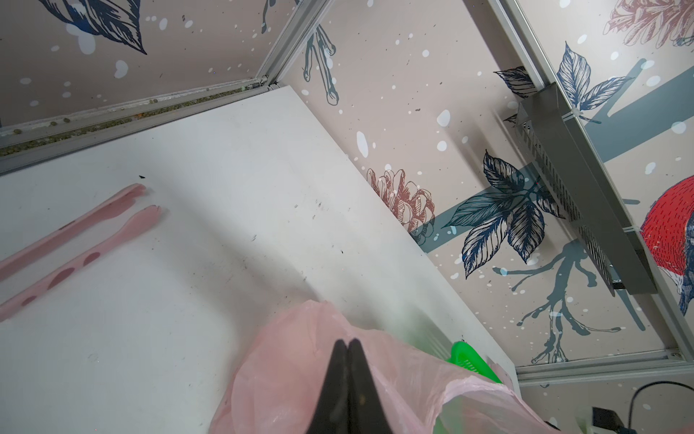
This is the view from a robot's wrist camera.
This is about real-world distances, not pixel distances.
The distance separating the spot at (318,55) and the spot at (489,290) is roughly 79.3 cm.
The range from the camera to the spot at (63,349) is 19.3 cm.
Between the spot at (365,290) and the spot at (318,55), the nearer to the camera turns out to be the spot at (365,290).
